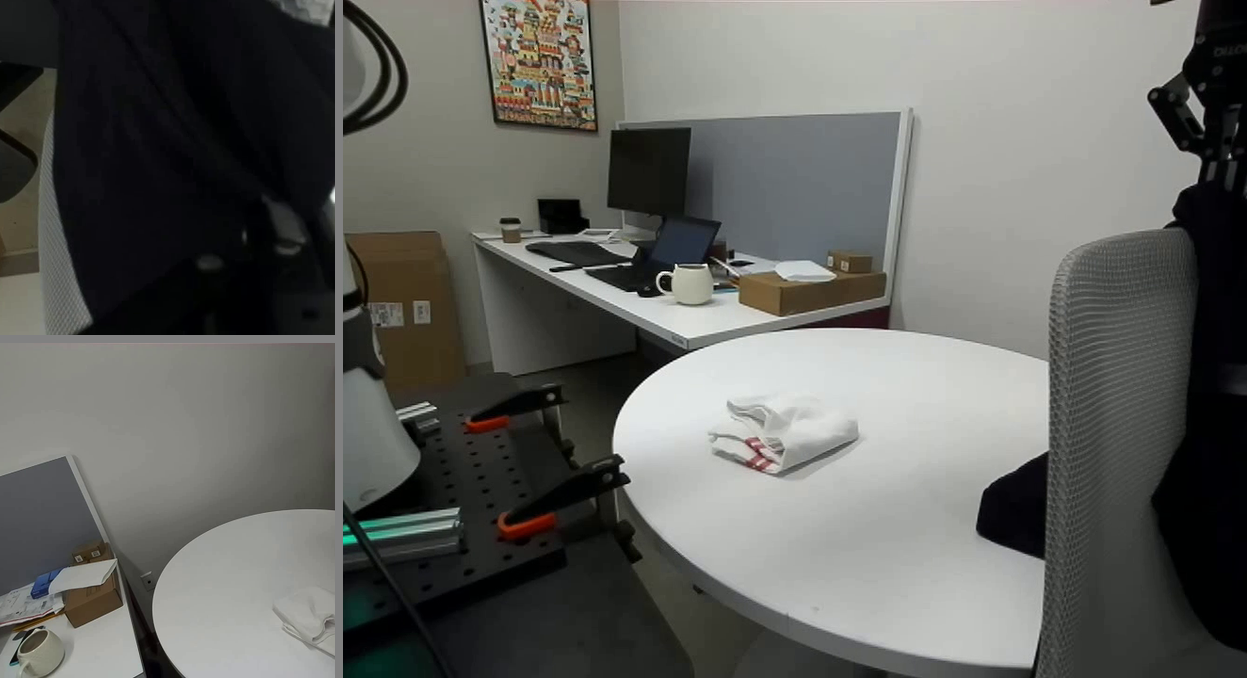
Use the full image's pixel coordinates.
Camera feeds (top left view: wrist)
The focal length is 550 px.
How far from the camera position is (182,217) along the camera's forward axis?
0.554ft

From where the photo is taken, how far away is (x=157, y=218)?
0.569ft

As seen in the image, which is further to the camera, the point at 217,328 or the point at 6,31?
the point at 6,31

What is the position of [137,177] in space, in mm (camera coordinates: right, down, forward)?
(-9, 3, 173)

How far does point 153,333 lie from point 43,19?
0.710m

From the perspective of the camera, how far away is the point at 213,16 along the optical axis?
151 millimetres

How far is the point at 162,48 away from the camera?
158mm

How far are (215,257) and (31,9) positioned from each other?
69.0 cm

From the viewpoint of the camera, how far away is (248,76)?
149mm

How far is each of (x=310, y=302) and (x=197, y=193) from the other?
0.068 m

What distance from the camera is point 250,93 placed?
149mm

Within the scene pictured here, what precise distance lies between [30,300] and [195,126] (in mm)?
1397

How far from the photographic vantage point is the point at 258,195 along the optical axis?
0.504ft

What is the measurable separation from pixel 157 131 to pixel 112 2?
0.040m

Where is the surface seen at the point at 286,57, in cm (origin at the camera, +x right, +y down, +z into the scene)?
(3.2, -3.0, 14.5)

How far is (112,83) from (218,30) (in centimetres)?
3.8

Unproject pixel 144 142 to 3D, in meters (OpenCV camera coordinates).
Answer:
(-0.007, -0.008, 0.168)

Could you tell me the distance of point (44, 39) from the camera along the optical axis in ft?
2.534

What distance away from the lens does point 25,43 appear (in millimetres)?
782
